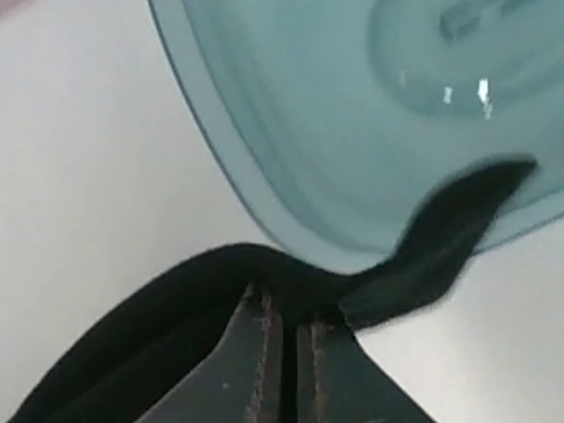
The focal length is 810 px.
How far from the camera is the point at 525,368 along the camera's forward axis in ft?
1.43

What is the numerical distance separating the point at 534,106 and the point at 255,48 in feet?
0.54

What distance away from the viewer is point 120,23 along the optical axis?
0.49 metres

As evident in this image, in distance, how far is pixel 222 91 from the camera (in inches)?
19.60

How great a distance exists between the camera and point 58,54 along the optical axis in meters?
0.49

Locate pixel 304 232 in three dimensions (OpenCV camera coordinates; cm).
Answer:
(1.3, 1.3, 47.9)

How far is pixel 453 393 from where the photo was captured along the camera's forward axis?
439 mm

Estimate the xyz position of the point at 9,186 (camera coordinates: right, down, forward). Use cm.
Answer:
(-18.2, -1.6, 54.9)

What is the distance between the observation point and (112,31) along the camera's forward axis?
493 mm

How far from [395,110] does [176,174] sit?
146mm

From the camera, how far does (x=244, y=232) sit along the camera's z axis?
0.50 m

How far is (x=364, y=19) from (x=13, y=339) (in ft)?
0.96

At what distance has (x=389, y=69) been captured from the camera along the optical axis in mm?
479

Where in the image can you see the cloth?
(114, 329)

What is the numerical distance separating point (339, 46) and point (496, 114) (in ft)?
0.32
